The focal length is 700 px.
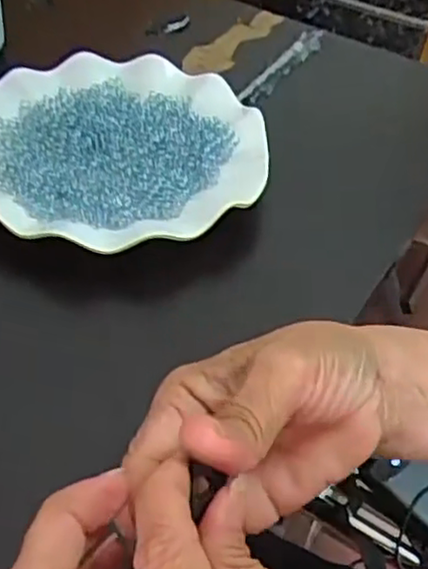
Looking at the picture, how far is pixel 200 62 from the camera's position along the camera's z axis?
0.547 meters

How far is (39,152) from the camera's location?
425 mm

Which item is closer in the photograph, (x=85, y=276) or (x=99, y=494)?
(x=99, y=494)

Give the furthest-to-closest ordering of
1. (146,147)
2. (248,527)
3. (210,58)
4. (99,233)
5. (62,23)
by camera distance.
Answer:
(62,23), (210,58), (146,147), (99,233), (248,527)

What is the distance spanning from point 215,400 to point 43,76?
30.2 centimetres

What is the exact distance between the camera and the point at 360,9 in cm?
84.2

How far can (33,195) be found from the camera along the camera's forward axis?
398mm

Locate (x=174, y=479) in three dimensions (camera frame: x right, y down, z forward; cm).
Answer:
(-1.2, 5.8, 20.4)

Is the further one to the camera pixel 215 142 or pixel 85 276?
pixel 215 142

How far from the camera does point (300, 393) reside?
238mm

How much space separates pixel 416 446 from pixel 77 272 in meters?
0.204

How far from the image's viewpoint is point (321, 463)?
267mm

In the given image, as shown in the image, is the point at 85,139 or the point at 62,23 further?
the point at 62,23

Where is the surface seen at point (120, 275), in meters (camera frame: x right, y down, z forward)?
(-0.053, -0.005, 0.394)

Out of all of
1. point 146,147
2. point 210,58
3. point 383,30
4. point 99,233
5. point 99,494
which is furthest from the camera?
point 383,30

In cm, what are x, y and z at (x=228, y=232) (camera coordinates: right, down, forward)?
(0.8, -2.9, 40.1)

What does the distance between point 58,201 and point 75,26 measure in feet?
0.961

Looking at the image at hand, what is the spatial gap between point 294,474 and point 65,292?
196 millimetres

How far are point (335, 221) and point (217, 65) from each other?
0.512ft

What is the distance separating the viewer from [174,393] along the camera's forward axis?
260 millimetres

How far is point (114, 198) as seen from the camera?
0.404m

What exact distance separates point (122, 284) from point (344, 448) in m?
0.180

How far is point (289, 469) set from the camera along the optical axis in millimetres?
267
